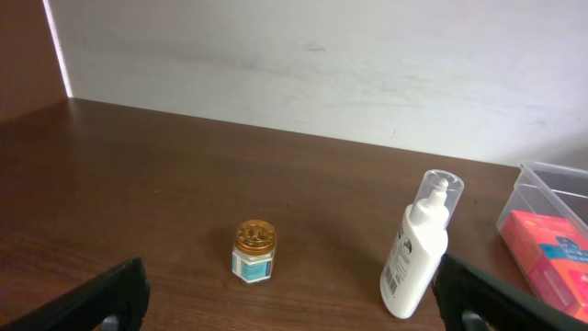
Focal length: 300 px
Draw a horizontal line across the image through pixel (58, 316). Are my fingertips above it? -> Yes.
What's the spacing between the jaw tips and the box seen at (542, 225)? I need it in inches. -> Around 14.8in.
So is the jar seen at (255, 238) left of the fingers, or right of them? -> Left.
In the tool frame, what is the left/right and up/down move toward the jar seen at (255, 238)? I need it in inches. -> Left: 1.4in, down: 4.3in.
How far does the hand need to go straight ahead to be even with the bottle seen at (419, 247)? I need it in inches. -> Around 4.3in.
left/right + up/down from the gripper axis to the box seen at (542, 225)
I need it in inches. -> Right: 11.2in, down: 5.4in.
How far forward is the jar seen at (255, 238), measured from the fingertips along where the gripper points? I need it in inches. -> Around 5.8in.
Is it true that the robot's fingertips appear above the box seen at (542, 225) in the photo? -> No.
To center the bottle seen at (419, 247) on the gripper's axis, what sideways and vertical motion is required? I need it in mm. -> Right: 97mm, down: 86mm.
